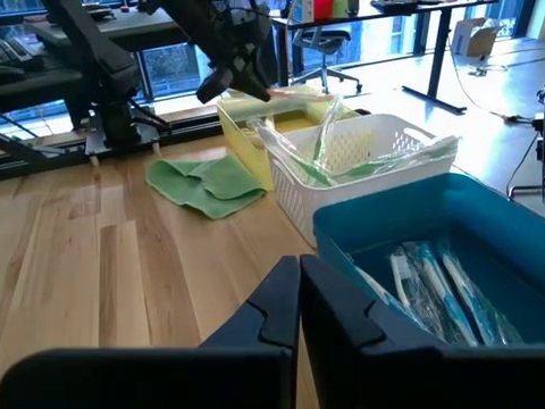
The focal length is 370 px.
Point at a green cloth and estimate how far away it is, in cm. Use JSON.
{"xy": [214, 186], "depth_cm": 52.6}
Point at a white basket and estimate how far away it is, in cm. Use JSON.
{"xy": [378, 134], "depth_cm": 51.9}
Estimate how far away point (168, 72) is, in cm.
348.7
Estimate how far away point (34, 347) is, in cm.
33.0
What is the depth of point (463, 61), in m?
3.980
